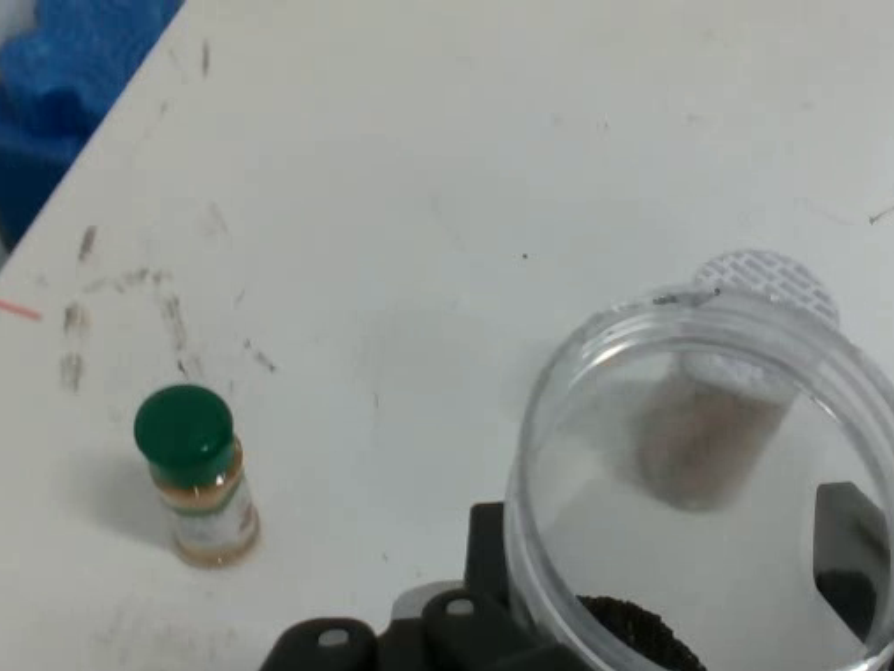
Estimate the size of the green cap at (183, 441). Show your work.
Physical size ≈ 4.0 cm
Edges: (183, 384), (183, 486)
Size in the image = 486 − 384 = 102 px
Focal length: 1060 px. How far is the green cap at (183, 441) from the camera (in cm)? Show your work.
Depth = focal length × physical size / size in the image = 1060 × 4.0 / 102 = 41.6 cm
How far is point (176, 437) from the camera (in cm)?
40.5
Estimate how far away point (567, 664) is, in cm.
12.0
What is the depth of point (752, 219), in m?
0.626
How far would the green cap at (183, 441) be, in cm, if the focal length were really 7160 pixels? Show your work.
Depth = focal length × physical size / size in the image = 7160 × 4.0 / 102 = 280.8 cm
